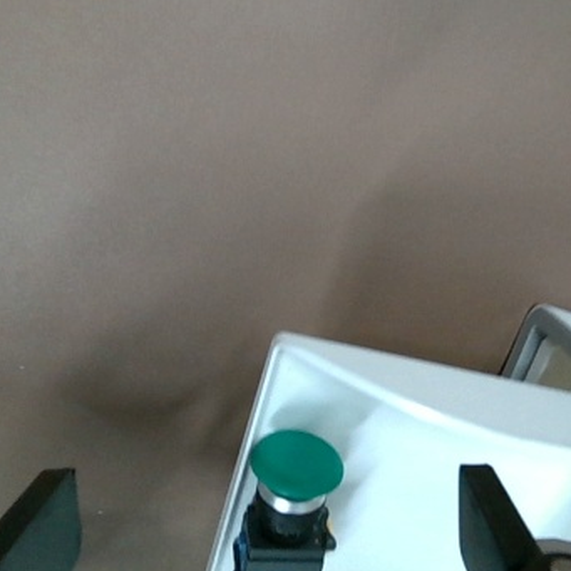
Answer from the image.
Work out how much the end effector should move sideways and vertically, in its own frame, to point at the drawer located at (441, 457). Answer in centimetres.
It's 7 centimetres to the right and 5 centimetres down in the gripper's frame.
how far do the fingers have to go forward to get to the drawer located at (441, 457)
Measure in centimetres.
11 centimetres from the fingertips.
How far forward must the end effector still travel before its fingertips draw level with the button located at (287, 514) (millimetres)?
77 millimetres forward.
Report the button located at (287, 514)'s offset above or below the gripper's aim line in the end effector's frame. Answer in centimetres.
For the arm to point straight at the button located at (287, 514), its up/down shift in the gripper frame is 5 centimetres down.
